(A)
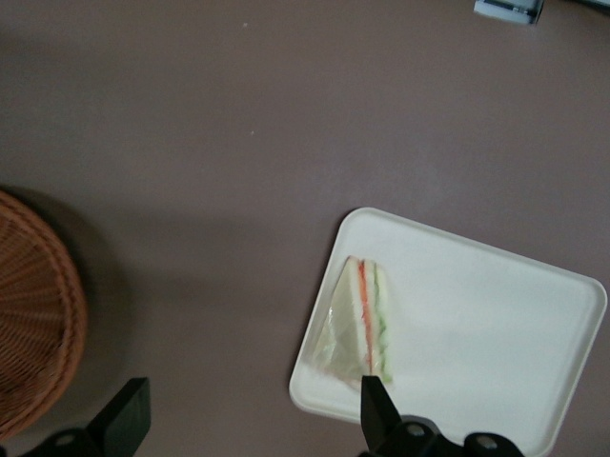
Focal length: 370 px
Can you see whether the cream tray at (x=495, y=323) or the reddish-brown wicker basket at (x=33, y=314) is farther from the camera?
cream tray

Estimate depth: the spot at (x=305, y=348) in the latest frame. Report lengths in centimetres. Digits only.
46.1

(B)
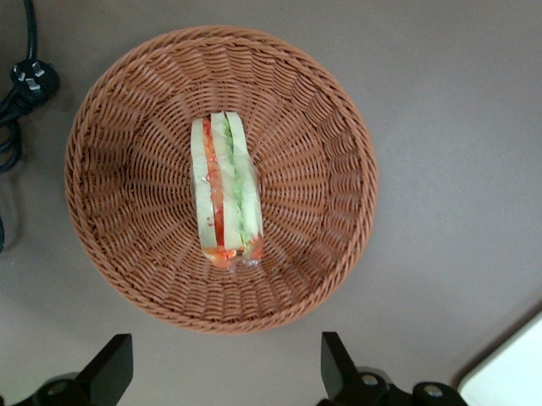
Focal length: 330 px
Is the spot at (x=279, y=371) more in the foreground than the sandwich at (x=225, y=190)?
No

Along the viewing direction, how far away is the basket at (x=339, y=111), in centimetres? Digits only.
29.1

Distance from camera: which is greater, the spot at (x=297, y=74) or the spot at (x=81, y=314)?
spot at (x=81, y=314)

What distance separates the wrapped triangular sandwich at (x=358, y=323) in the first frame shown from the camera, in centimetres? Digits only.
46.5

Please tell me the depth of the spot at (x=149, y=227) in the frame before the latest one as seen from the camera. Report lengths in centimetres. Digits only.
43.2

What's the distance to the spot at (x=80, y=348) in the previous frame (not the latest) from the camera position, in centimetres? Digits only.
38.4

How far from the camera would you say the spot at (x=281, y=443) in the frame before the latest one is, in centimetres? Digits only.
47.5

